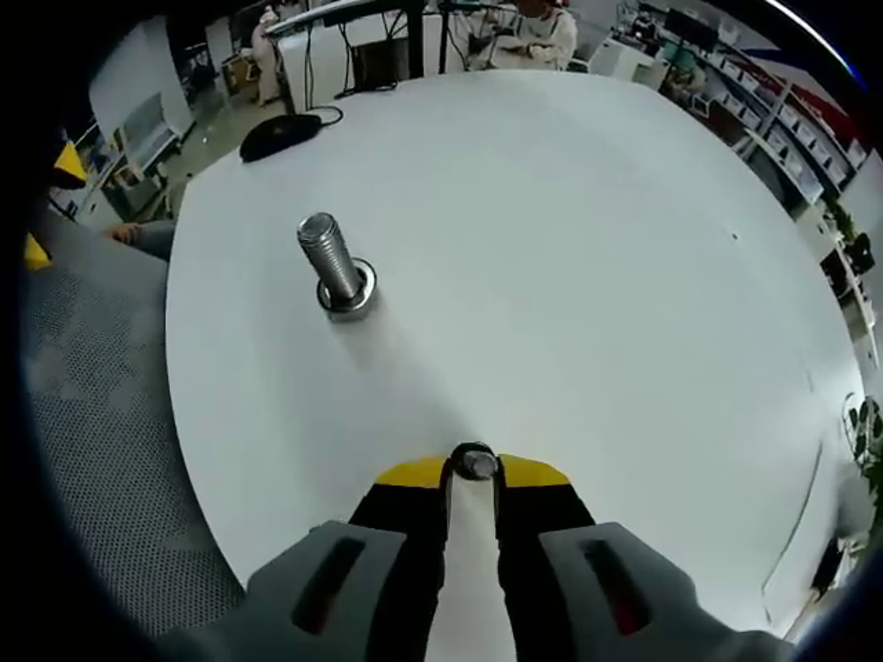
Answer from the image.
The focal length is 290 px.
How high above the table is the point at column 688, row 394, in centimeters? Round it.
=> 0
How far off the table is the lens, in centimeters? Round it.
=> 15
